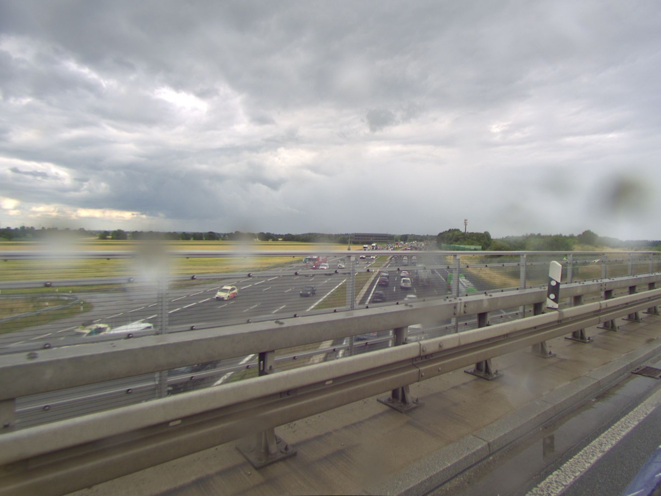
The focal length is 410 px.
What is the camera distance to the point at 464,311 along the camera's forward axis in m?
52.2

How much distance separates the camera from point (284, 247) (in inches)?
153

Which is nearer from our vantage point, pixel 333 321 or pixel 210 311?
pixel 333 321

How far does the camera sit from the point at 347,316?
44825 mm

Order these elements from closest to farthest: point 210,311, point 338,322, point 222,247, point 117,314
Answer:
1. point 222,247
2. point 338,322
3. point 117,314
4. point 210,311

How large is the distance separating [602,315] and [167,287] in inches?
223

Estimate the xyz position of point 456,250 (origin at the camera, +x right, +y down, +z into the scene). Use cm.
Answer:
(175, 4, 563)

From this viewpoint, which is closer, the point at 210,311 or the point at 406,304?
the point at 210,311

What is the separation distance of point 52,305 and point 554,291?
58074 millimetres

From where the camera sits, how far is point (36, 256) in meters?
2.75

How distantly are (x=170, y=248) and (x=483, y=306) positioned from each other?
175ft

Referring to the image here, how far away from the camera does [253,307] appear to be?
5259cm

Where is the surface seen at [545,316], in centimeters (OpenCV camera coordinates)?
(396, 121, 742)

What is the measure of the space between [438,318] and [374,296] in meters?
12.3

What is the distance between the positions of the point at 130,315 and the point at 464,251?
1808 inches

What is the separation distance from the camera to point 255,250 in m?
3.74

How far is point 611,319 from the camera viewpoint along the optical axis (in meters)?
6.66

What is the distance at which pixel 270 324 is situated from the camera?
128 feet

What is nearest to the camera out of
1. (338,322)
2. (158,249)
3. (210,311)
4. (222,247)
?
(158,249)

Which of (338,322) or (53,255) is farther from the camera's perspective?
(338,322)

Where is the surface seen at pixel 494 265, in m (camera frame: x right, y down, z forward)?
(2.56, 0.27, 6.30)

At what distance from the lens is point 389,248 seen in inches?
191

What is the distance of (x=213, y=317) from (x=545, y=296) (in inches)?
1752
